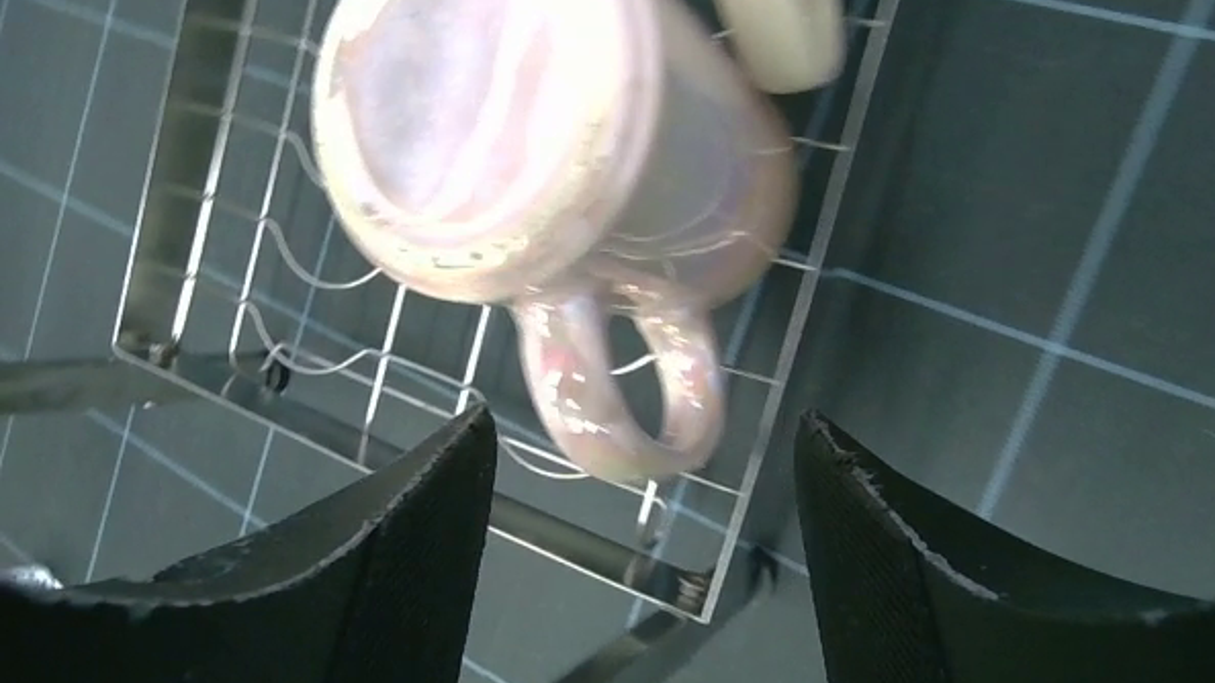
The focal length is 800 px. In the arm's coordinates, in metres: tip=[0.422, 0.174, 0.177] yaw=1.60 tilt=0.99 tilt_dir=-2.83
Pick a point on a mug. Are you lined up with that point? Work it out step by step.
Mug: pixel (543, 144)
Where the gripper would land if lowered vertically: (820, 406)
Gap right in the picture ~ -0.017 m
Gap up in the picture ~ 0.054 m
Picture right, in the arm's axes = (cos(yaw), sin(yaw)) = (cos(1.60), sin(1.60)) = (-0.029, 1.000)
Picture up, in the arm's axes = (-sin(yaw), cos(yaw)) = (-1.000, -0.029)
Move = gap right * picture right + gap up * picture up = -0.017 * (-0.029, 1.000) + 0.054 * (-1.000, -0.029) = (-0.054, -0.019) m
Goal = tip + move = (0.422, 0.174) + (-0.054, -0.019) = (0.368, 0.155) m
Distance to move = sqrt((-0.054)**2 + (-0.019)**2) = 0.057 m
Lined up (within 0.02 m)? 0.057 >= 0.02, so no
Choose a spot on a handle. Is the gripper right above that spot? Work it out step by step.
Handle: pixel (579, 403)
Where the gripper would land if lowered vertically: (820, 406)
Gap right in the picture ~ -0.023 m
Gap up in the picture ~ 0.004 m
Picture right, in the arm's axes = (cos(yaw), sin(yaw)) = (cos(1.60), sin(1.60)) = (-0.029, 1.000)
Picture up, in the arm's axes = (-sin(yaw), cos(yaw)) = (-1.000, -0.029)
Move = gap right * picture right + gap up * picture up = -0.023 * (-0.029, 1.000) + 0.004 * (-1.000, -0.029) = (-0.003, -0.023) m
Goal = tip + move = (0.422, 0.174) + (-0.003, -0.023) = (0.419, 0.151) m
Distance to move = sqrt((-0.003)**2 + (-0.023)**2) = 0.023 m
Lined up (within 0.02 m)? 0.023 >= 0.02, so no
